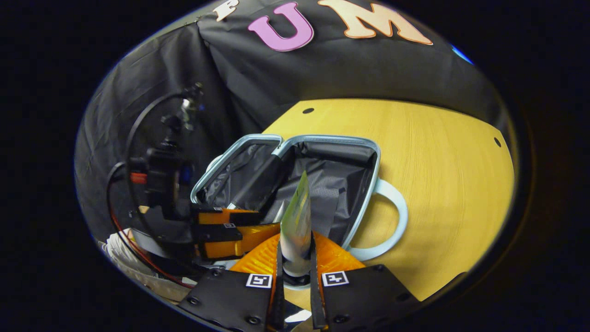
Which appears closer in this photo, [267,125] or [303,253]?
[303,253]

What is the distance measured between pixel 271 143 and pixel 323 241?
0.360 m

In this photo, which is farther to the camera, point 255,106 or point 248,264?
point 255,106

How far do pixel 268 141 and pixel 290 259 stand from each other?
385mm

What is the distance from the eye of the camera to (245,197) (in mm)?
286

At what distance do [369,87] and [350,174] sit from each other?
445 millimetres

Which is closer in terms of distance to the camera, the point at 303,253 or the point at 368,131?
the point at 303,253

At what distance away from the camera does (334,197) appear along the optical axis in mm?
284

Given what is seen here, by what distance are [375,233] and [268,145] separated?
1.245ft

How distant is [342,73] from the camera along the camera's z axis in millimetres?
442

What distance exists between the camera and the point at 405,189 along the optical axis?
9.48 inches

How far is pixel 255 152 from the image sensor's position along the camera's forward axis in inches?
17.54

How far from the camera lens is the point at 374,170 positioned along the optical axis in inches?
8.68

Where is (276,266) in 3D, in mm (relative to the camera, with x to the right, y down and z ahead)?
(-13, 75, 80)

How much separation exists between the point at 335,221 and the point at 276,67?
711 millimetres

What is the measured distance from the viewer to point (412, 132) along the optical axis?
0.315m

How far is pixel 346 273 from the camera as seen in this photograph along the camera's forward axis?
2.39 inches

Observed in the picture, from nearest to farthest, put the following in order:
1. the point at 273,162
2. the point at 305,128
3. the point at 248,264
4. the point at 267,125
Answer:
the point at 248,264 < the point at 273,162 < the point at 305,128 < the point at 267,125

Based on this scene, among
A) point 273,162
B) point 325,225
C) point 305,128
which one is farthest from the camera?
point 305,128

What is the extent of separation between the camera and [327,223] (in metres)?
0.256

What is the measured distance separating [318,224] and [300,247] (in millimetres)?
180

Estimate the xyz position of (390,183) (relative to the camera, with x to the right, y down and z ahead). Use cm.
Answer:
(20.1, 3.2, 26.5)

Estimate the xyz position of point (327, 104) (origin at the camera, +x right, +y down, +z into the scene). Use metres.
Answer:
(0.140, -0.327, 0.581)
